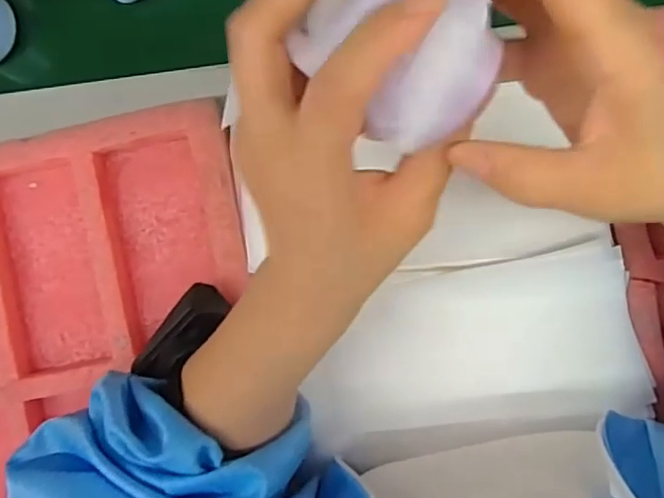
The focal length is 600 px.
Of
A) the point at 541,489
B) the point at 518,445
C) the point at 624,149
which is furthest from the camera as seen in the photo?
the point at 518,445

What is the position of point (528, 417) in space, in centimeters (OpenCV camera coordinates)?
(13.2, 11.1, 40.3)

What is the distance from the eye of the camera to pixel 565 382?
0.392m

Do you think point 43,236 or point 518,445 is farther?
point 43,236

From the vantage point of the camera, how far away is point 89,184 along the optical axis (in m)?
0.409

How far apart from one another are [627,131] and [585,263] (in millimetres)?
183

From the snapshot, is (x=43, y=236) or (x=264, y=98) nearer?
(x=264, y=98)

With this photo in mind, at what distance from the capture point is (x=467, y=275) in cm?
39.1

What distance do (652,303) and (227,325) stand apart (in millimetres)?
267

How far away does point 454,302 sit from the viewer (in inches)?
15.73

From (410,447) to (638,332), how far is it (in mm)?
168

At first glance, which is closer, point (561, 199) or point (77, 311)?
point (561, 199)

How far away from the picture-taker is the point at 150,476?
12.19 inches

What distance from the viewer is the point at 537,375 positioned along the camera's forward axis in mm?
397

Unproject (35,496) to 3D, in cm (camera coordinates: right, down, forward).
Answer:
(-15.1, 12.6, 32.8)

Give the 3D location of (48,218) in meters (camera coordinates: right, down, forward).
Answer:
(-0.196, -0.022, 0.433)

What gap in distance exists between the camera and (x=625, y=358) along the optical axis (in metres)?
0.380

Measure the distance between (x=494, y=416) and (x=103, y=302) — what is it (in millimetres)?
273

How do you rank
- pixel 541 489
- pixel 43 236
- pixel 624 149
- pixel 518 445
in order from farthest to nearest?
pixel 43 236
pixel 518 445
pixel 541 489
pixel 624 149

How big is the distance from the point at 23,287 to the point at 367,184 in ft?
1.042

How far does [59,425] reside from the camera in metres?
0.358

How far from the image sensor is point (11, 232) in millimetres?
439
